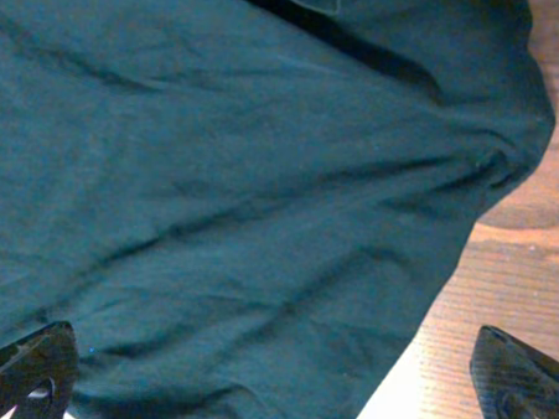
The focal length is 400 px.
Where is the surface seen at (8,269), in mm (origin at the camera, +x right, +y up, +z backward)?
(-191, -42, -278)

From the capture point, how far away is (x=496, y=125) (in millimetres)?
186

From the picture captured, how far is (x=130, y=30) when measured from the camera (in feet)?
0.722

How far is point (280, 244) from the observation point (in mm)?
225

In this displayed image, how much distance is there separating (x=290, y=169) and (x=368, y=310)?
0.088 metres

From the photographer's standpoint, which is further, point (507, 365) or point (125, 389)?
point (125, 389)

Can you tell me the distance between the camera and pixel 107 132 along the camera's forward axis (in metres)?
0.237

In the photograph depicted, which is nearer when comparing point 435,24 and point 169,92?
point 435,24

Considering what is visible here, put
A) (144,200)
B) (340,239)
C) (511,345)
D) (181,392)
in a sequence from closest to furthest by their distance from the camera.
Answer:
(511,345) < (340,239) < (144,200) < (181,392)

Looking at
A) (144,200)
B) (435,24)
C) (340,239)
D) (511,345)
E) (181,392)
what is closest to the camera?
(511,345)

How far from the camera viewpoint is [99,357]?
10.75 inches

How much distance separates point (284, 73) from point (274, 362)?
0.165m

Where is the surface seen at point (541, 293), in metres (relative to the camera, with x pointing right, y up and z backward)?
(0.128, -0.041, -0.198)

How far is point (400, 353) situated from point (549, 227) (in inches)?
3.89

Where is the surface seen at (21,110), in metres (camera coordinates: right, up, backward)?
(-0.162, 0.062, -0.248)

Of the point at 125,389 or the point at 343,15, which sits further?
the point at 125,389

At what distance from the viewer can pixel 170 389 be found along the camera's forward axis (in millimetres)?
263

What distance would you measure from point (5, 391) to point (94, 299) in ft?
0.684

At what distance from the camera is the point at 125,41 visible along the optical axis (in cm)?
22.2

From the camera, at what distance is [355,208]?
0.692 feet

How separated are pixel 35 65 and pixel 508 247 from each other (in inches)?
11.15

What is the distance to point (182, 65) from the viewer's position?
0.217 meters

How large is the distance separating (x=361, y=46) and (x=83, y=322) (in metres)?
0.244
